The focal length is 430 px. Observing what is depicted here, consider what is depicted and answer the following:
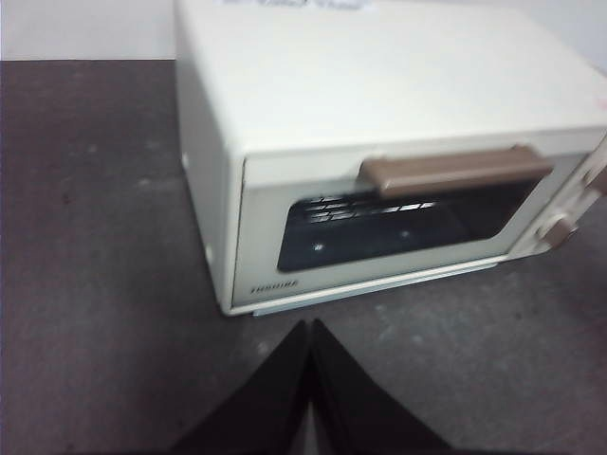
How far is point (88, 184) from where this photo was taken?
18.37 inches

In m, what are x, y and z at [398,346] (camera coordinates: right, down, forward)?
(0.082, 0.110, 0.401)

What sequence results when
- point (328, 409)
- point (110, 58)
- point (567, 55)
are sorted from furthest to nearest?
point (110, 58), point (567, 55), point (328, 409)

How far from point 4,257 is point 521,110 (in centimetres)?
44.8

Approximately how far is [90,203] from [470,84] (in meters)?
0.379

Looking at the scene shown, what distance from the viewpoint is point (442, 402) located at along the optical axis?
371 millimetres

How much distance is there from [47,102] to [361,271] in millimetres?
455

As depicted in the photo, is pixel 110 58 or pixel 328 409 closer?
pixel 328 409

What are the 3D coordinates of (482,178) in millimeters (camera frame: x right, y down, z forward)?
(109, -32, 275)

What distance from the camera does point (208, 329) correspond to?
37.8cm

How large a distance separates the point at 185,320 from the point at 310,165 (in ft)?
0.680

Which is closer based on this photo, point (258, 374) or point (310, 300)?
point (258, 374)

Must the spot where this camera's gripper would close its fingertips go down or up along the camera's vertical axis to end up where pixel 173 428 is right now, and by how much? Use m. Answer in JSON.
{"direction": "down", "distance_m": 0.119}

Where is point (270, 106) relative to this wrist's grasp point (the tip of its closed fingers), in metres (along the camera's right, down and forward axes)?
(-0.025, -0.102, 0.133)

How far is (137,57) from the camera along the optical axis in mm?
647

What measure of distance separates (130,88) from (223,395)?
1.480 feet

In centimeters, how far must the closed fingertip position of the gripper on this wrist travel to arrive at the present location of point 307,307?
29.2

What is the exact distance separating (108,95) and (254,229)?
416mm

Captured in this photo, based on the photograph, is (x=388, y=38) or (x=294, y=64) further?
(x=388, y=38)

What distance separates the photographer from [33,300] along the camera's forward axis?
367 mm

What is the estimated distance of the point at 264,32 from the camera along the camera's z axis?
0.320 metres

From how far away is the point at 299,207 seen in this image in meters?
0.281

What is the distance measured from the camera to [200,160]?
0.337 meters

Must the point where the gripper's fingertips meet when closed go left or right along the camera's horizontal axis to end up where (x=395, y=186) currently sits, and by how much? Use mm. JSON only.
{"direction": "right", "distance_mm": 49}

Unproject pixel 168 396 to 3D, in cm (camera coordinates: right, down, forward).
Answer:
(-11.0, 13.0, 33.5)

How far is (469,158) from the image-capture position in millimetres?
282

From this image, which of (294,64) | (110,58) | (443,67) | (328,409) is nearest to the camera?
(328,409)
